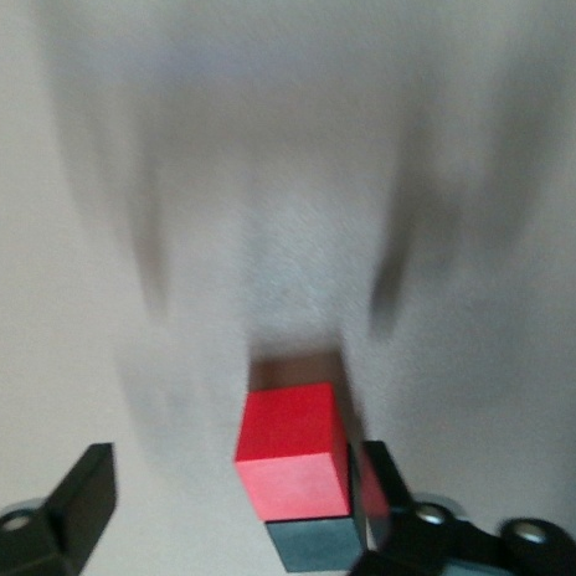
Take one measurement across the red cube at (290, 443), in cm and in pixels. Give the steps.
Actual size: about 4.4 cm
Edge pixels: (286, 388), (296, 518)
Size in pixels = sqrt((296 - 286)^2 + (518 - 388)^2) = 130 px
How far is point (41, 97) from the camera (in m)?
0.15
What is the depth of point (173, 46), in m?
0.14
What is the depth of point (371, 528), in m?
0.14
